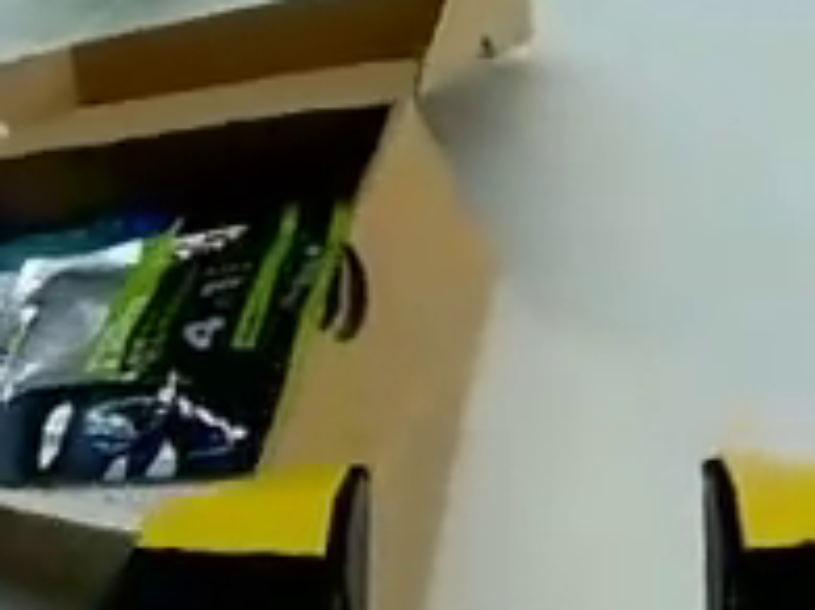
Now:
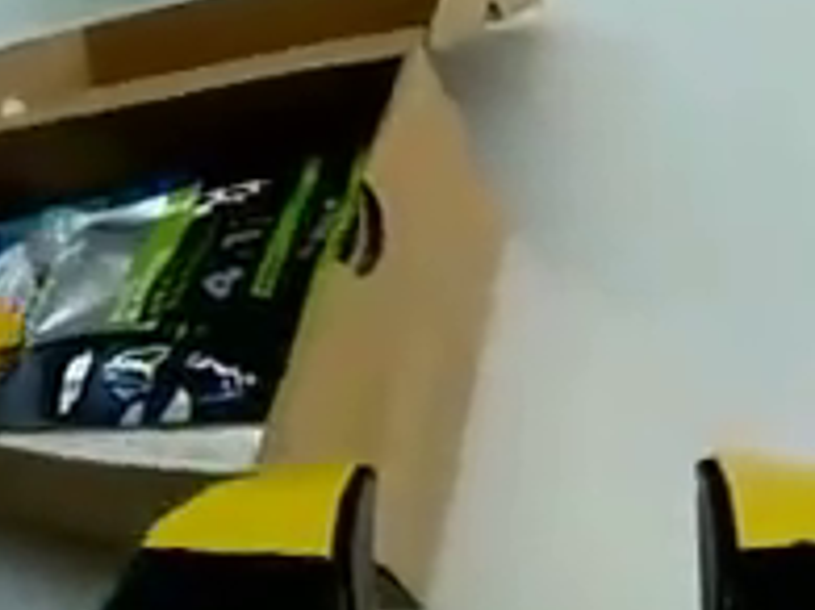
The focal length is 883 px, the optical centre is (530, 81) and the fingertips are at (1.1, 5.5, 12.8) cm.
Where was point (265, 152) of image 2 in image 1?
[247, 191]
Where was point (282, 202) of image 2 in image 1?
[261, 249]
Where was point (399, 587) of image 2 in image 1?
out of view
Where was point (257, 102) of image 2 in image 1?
[239, 141]
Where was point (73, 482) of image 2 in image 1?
[51, 537]
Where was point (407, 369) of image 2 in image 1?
[393, 419]
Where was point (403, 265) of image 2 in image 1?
[388, 318]
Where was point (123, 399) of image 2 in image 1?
[105, 453]
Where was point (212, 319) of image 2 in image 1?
[194, 370]
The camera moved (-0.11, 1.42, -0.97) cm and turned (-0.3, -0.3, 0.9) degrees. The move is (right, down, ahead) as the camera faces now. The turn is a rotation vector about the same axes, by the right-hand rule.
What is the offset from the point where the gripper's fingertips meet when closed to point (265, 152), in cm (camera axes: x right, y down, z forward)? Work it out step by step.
Same point in image 1: (247, 191)
Lens distortion: too large to triangulate
Estimated depth ≈ 32.2 cm
Right of the camera ≈ -10.0 cm
Down from the camera ≈ 2.7 cm
Offset = (right, down, depth) - fingertips = (-10.0, 2.7, 32.2) - (1.1, 5.5, 12.8) = (-11.1, -2.8, 19.4) cm
Between the fingers? no
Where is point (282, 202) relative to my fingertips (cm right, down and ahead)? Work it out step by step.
Same point in image 1: (261, 249)
Lens distortion: too large to triangulate
Estimated depth ≈ 29.4 cm
Right of the camera ≈ -8.6 cm
Down from the camera ≈ 4.2 cm
Offset = (right, down, depth) - fingertips = (-8.6, 4.2, 29.4) - (1.1, 5.5, 12.8) = (-9.7, -1.3, 16.6) cm
Between the fingers? no
